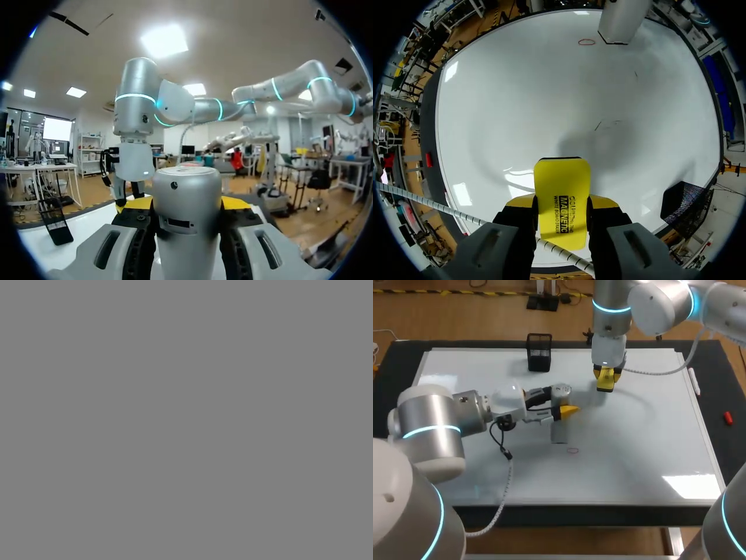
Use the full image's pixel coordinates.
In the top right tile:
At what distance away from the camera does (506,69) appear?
0.174 metres

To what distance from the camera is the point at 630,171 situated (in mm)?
167

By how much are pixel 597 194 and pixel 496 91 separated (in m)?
0.231

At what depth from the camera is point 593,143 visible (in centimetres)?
16.8

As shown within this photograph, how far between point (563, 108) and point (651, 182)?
19.4 centimetres

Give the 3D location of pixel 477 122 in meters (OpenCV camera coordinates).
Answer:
(-0.148, -0.034, 0.174)

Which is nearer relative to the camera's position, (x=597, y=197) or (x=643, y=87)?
(x=597, y=197)

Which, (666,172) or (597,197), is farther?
(666,172)

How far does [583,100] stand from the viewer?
0.556 ft

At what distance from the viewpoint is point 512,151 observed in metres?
0.171

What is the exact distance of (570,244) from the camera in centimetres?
9.0

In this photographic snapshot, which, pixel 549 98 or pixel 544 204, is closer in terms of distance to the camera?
pixel 544 204

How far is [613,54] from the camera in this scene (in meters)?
0.169

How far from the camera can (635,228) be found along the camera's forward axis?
1.85 inches

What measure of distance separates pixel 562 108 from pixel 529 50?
136 millimetres

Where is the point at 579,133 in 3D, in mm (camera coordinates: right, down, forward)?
(23, -12, 169)

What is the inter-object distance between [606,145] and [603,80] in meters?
0.103
